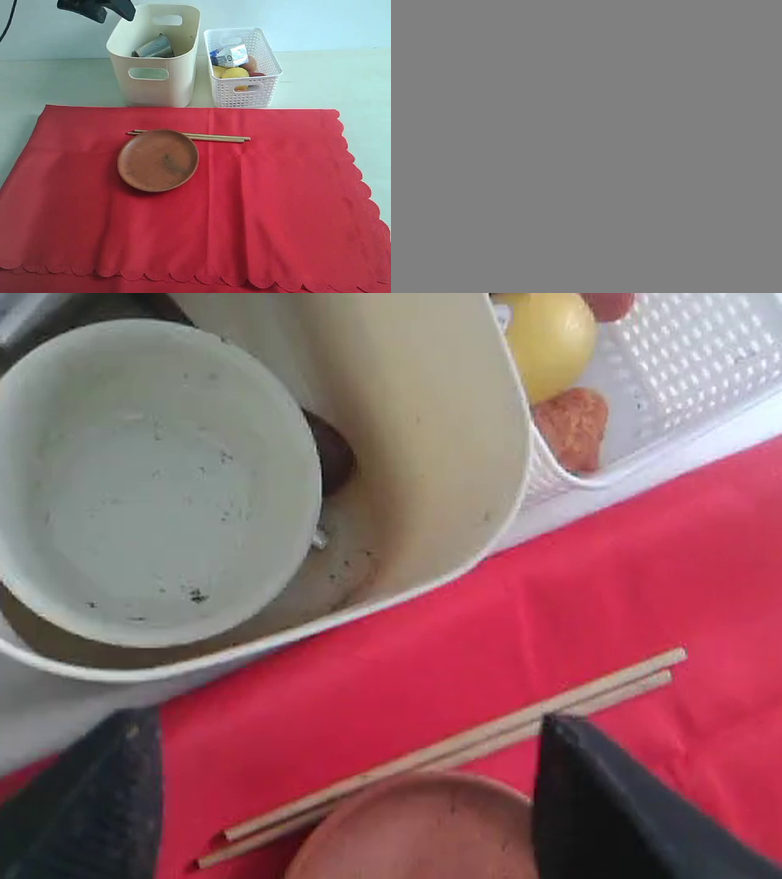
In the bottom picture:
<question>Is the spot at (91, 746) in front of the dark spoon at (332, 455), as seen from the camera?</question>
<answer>yes</answer>
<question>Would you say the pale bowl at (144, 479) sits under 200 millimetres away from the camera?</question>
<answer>no</answer>
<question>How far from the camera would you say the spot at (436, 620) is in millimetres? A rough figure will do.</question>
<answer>386</answer>
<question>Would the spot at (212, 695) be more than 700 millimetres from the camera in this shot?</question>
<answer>no</answer>
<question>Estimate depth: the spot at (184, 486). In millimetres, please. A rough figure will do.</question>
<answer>353</answer>
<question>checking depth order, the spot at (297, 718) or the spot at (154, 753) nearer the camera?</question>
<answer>spot at (154, 753)</answer>
